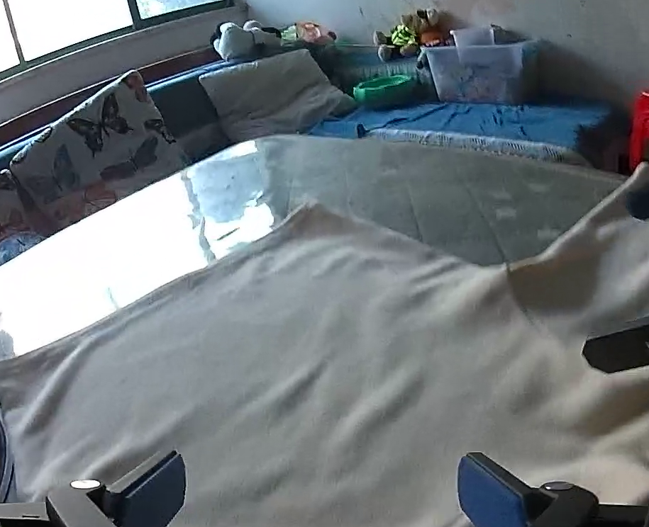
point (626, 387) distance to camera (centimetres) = 17.5
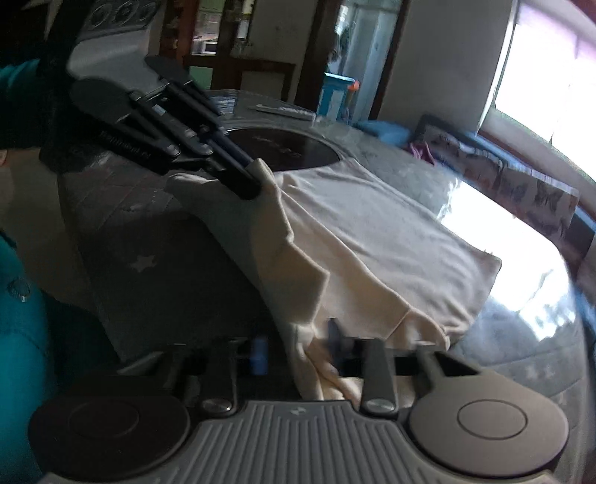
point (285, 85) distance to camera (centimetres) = 223.0
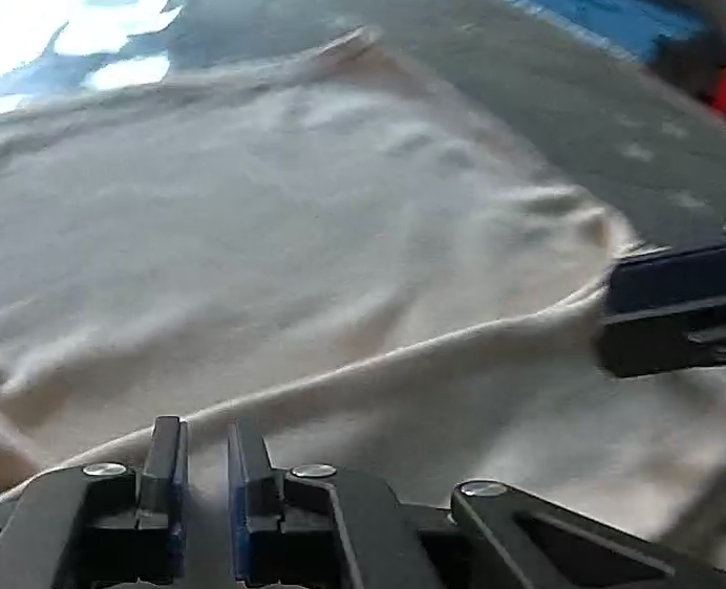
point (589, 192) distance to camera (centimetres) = 31.6
